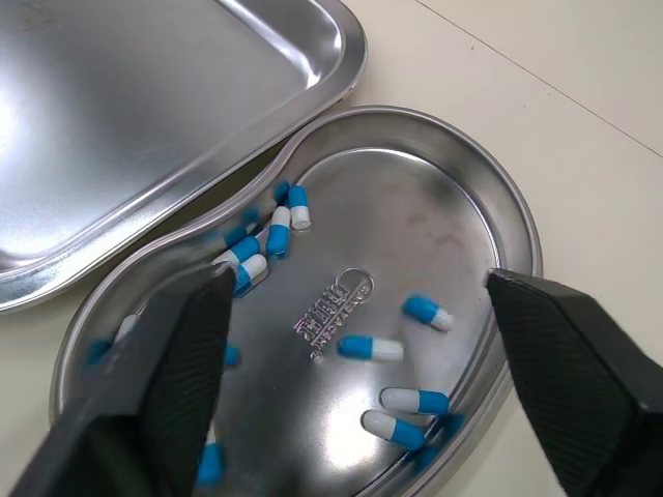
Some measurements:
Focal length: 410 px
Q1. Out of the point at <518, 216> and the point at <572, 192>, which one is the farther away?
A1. point at <572, 192>

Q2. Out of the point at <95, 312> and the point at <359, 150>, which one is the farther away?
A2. point at <359, 150>

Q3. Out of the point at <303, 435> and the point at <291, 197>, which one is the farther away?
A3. point at <291, 197>

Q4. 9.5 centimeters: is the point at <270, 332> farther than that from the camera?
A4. Yes

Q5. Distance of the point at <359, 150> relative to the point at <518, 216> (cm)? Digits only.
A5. 7.3

